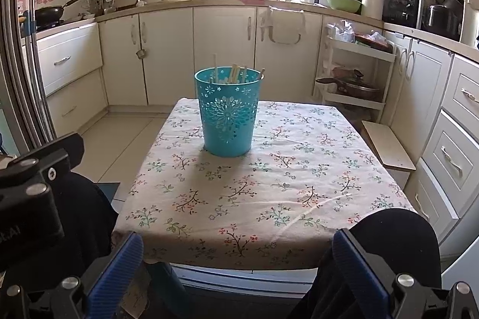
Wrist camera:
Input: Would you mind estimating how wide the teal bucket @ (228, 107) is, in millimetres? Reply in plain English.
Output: The true width of the teal bucket @ (228, 107) is 105 millimetres.
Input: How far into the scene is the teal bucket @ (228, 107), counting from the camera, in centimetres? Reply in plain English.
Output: The teal bucket @ (228, 107) has a depth from the camera of 40.1 centimetres.
